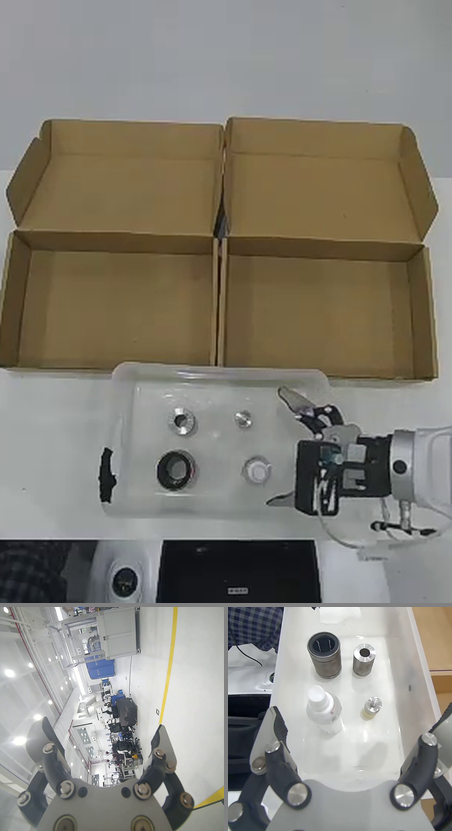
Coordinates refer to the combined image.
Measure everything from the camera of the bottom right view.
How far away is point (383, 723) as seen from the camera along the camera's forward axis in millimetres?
254

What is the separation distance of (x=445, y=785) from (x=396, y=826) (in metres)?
0.05

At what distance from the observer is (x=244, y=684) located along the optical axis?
0.55m

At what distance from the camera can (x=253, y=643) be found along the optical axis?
0.49 metres

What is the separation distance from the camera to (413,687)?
0.633ft

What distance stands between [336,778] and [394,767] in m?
0.10

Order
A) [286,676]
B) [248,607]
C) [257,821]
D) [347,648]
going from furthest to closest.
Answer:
[248,607] > [347,648] > [286,676] > [257,821]

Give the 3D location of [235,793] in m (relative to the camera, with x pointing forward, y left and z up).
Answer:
(0.475, 0.313, -0.222)

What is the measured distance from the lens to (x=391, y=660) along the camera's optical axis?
0.27 meters

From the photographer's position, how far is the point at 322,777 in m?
0.25

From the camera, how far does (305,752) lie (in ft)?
0.83

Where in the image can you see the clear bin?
(418, 644)

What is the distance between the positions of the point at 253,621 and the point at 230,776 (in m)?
0.54

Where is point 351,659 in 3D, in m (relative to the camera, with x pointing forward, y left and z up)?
(0.281, -0.022, 0.123)

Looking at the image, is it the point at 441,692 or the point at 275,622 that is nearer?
the point at 441,692

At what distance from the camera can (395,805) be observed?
0.06 meters

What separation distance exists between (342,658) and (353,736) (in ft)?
0.52

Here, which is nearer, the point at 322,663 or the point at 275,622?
the point at 322,663

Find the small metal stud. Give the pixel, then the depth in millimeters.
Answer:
(372,707), 213 millimeters
